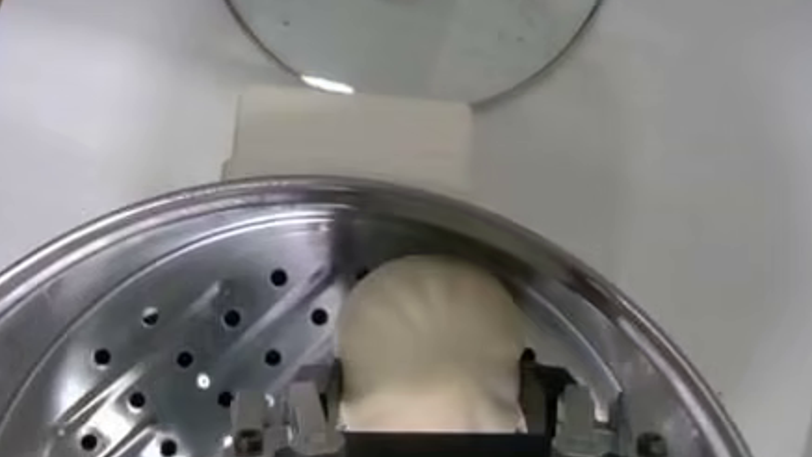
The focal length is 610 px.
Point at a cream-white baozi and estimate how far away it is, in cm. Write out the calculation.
Pixel: (430, 342)
Opposite edges: (337, 343), (526, 343)
Size in pixels = 526 − 337 = 189 px
Real size ≈ 7.4 cm
Distance from the camera = focal length × real size ÷ size in pixels = 610 × 7.4 ÷ 189 = 23.9 cm
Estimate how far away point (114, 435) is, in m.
0.239
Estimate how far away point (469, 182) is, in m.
0.200
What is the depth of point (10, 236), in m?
0.392
